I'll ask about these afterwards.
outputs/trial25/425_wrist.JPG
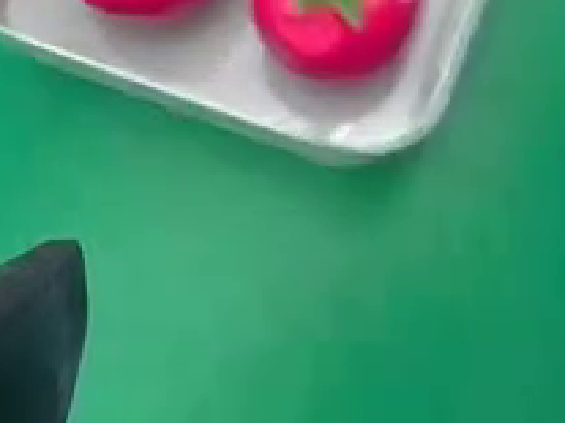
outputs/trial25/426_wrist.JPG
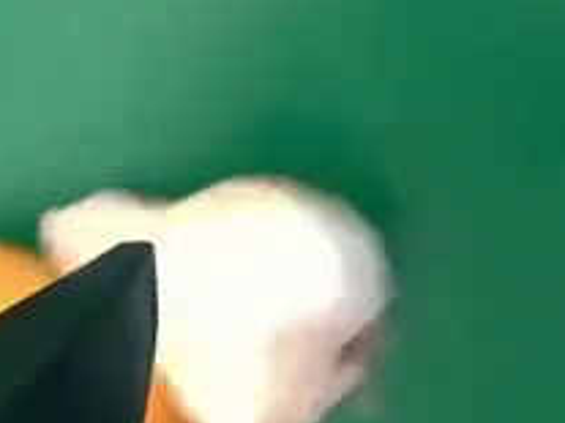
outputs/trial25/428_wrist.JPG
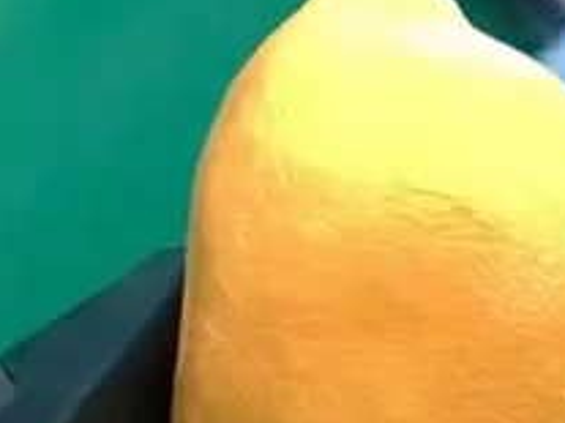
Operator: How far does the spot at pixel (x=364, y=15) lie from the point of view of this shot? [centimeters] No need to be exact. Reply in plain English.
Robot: Looks like 9 cm.
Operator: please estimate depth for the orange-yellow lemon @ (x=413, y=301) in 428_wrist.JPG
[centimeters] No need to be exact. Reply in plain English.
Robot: The camera is 7 cm from the orange-yellow lemon @ (x=413, y=301) in 428_wrist.JPG.
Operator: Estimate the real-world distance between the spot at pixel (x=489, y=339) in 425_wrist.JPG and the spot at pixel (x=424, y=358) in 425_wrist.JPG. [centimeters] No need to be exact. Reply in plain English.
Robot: About 3 cm, straight-line.
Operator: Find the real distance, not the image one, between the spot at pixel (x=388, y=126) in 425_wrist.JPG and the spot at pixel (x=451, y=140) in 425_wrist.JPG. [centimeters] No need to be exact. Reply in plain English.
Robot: About 3 cm apart.
